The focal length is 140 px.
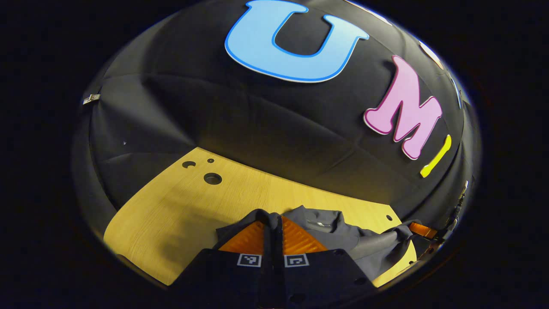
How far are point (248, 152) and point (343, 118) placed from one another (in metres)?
0.308

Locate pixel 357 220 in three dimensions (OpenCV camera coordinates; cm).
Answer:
(31.8, 27.5, 39.9)

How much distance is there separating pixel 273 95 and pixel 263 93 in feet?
0.079

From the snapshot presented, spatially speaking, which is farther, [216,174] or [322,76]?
[216,174]

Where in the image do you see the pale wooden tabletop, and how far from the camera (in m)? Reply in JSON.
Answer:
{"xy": [180, 206], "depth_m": 0.245}

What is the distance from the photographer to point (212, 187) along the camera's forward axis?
34.5cm

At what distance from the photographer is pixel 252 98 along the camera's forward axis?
0.304 meters

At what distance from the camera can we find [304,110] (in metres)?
0.307

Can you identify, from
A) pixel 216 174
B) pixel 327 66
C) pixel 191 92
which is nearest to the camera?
pixel 327 66

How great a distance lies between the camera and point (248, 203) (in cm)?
34.2

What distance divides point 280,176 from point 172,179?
36.3 centimetres

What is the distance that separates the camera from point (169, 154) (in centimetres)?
41.9

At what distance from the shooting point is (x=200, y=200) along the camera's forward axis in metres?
0.289

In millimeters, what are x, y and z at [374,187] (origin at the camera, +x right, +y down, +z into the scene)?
(418, 142, 445)

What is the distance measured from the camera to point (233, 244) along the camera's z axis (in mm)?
78

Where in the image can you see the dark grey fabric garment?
(339, 236)

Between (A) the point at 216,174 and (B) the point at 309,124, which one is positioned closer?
(B) the point at 309,124

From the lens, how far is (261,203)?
0.359 m

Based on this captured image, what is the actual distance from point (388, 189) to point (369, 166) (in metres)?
0.250
